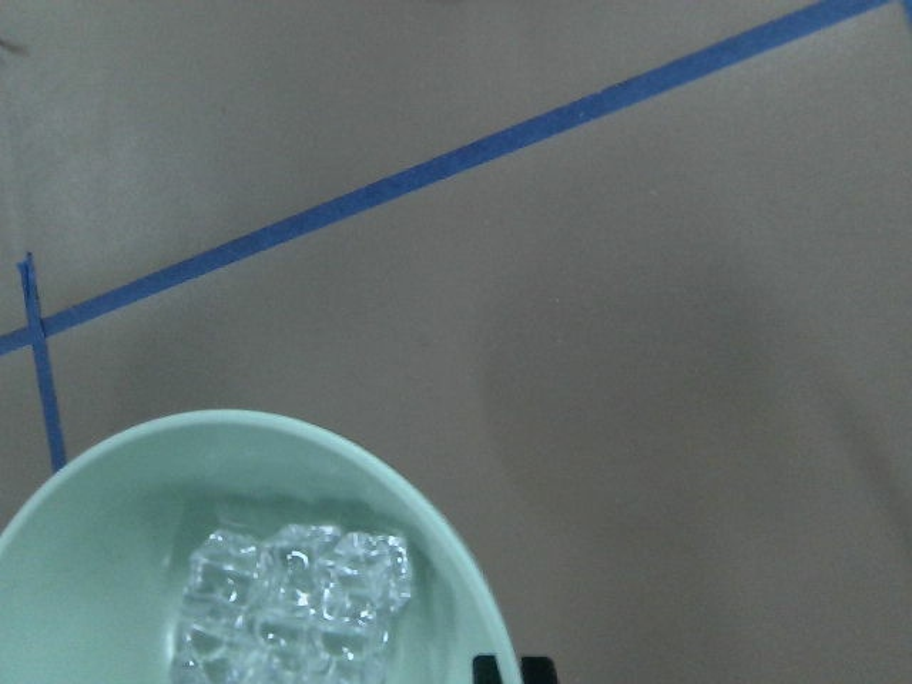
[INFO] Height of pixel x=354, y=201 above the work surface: 0.0 centimeters.
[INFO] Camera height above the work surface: 25.1 centimeters.
